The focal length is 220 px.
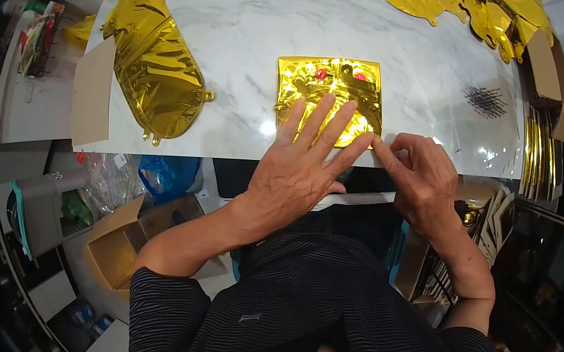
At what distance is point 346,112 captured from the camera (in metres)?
0.244

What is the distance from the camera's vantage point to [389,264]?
58.8 cm

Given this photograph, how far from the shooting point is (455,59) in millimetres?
218

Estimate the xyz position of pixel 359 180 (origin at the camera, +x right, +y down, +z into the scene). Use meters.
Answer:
(0.195, 0.012, 0.520)

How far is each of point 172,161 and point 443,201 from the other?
0.753 metres

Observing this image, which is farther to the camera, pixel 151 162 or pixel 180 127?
pixel 151 162

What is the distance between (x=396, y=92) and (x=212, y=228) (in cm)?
29.8

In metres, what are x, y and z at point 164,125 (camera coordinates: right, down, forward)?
(-0.173, -0.073, 0.276)

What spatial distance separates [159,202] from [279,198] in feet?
2.201

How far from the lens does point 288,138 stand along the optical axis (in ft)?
0.810

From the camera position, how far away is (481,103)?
0.224 meters

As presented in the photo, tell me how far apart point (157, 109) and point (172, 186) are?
488 mm

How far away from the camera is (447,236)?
218 mm

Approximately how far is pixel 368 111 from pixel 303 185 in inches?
4.77

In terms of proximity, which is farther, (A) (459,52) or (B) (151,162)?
(B) (151,162)

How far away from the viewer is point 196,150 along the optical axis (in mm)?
278

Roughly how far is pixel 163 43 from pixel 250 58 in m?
0.156

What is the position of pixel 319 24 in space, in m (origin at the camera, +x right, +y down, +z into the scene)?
(0.050, -0.207, 0.238)

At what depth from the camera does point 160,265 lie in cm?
25.4

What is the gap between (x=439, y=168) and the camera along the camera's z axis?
0.642 feet
